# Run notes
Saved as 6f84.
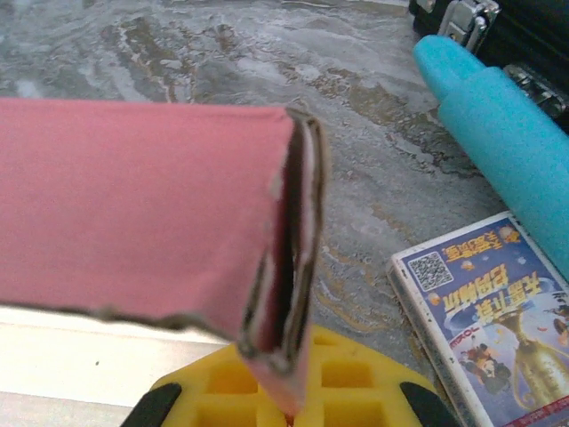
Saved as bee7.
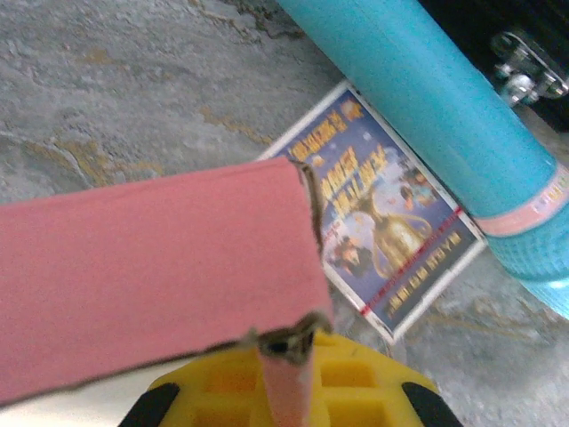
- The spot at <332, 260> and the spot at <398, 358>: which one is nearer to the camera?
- The spot at <332, 260>.
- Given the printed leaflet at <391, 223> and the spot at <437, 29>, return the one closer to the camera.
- The spot at <437, 29>.
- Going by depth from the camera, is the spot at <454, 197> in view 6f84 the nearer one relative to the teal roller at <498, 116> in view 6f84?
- No.
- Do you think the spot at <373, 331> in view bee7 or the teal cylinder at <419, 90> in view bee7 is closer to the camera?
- The teal cylinder at <419, 90> in view bee7.
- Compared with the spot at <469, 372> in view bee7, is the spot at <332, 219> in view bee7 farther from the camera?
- No.
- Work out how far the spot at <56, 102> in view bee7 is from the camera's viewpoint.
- Roughly 0.134 metres.
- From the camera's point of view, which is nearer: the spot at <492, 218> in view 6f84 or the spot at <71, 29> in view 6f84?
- The spot at <492, 218> in view 6f84.
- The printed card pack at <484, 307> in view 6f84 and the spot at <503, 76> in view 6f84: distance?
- Roughly 0.099 metres.
